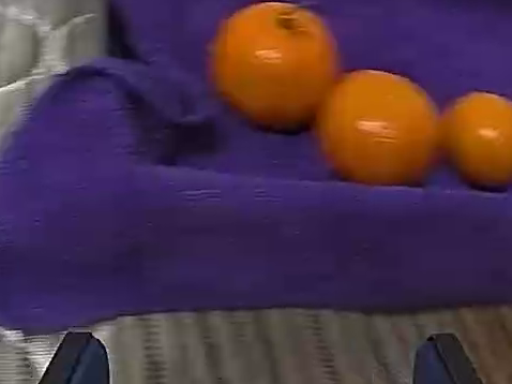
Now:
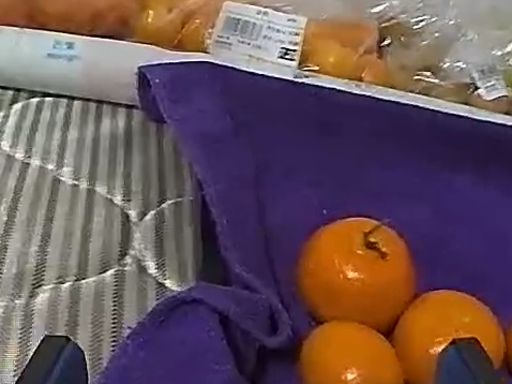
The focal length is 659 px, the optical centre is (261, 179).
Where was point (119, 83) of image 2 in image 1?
out of view
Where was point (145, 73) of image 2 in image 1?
out of view
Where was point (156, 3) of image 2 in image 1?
out of view
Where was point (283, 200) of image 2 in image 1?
[200, 7]
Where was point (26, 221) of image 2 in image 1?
out of view
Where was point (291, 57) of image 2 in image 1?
out of view
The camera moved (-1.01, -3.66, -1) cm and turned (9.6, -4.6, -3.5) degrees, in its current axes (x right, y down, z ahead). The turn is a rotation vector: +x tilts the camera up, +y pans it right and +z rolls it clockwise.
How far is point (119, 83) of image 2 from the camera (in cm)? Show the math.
Same point in image 1: out of view, so can't triangulate
Depth by eye ≈ 33.6 cm
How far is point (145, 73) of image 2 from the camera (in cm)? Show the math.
Same point in image 1: out of view, so can't triangulate
Depth by eye ≈ 30.4 cm
